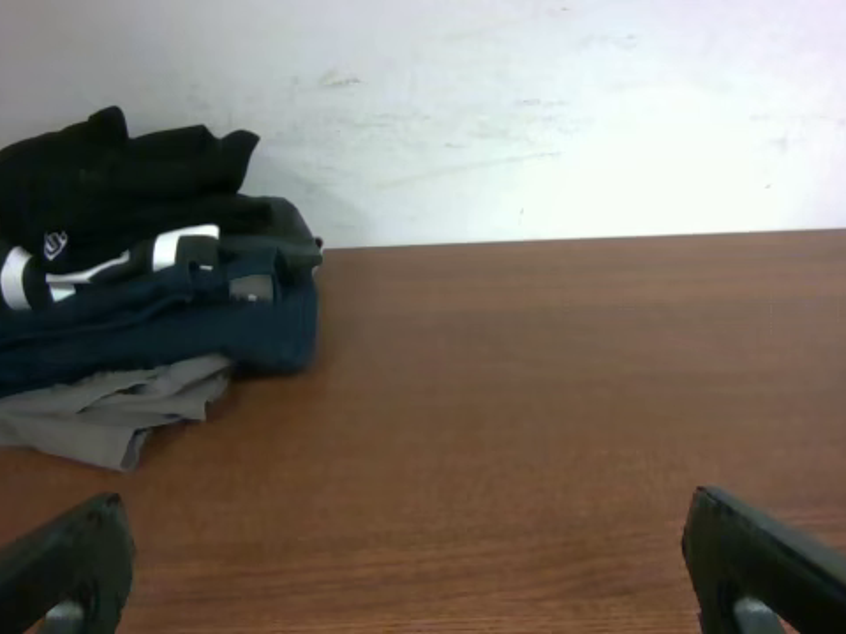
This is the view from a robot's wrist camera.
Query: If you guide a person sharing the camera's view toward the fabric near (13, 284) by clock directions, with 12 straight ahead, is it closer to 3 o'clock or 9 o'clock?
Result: 9 o'clock
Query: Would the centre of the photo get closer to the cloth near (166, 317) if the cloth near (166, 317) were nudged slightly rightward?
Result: yes
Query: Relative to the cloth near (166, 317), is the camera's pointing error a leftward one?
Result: no
